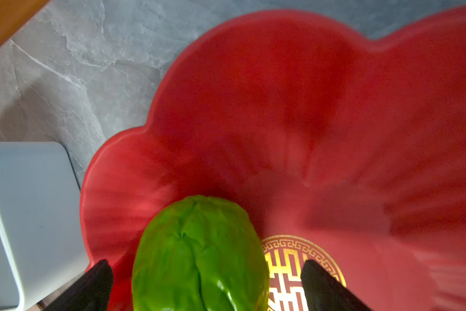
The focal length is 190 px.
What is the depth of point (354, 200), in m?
0.101
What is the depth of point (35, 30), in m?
0.187
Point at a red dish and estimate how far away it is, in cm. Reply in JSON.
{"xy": [295, 116], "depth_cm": 8.8}
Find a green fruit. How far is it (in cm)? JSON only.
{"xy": [199, 269], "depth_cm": 7.7}
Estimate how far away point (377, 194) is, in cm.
9.5
